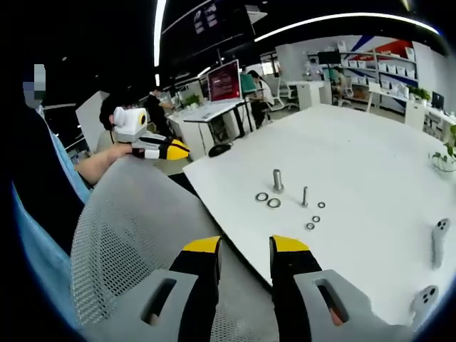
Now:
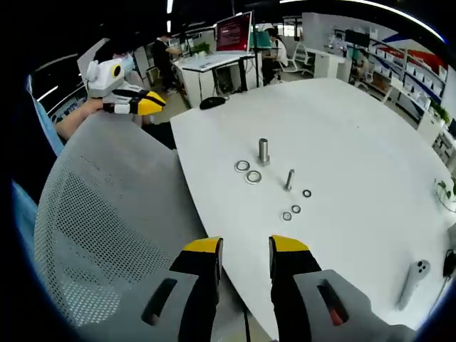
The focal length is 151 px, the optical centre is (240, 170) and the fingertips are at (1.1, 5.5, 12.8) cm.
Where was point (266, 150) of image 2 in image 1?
[279, 179]
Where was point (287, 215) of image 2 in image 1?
[310, 225]
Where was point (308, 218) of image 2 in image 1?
[328, 225]
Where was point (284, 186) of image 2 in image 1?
[301, 204]
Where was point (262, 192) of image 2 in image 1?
[283, 213]
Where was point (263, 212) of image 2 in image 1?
[289, 228]
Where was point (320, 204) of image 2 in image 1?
[337, 211]
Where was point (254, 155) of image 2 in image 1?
[269, 186]
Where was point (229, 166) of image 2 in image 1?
[250, 199]
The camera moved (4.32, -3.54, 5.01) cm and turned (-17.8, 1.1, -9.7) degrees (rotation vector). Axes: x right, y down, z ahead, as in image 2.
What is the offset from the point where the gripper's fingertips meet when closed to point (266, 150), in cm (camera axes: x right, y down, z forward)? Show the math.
In image 1: (279, 179)
Lens distortion: too large to triangulate
Depth by eye ≈ 32.0 cm
Right of the camera = (x - centre x) × depth / focal length = (266 - 240) × 32.0 / 151 = 5.5 cm
Down from the camera = (y - centre y) × depth / focal length = (150 - 170) × 32.0 / 151 = -4.2 cm
From the fingertips = (right, down, depth) - fingertips = (5.5, -4.2, 32.0) - (1.1, 5.5, 12.8) = (4.4, -9.7, 19.2) cm
Would closing now pinch that exact spot? no
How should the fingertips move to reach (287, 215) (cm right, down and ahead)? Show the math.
In image 1: (310, 225)
Lens distortion: too large to triangulate
Depth by eye ≈ 26.5 cm
Right of the camera ≈ 8.9 cm
Down from the camera ≈ 8.4 cm
From the fingertips = (right, down, depth) - fingertips = (8.9, 8.4, 26.5) - (1.1, 5.5, 12.8) = (7.8, 2.9, 13.7) cm
Would closing now pinch that exact spot? no
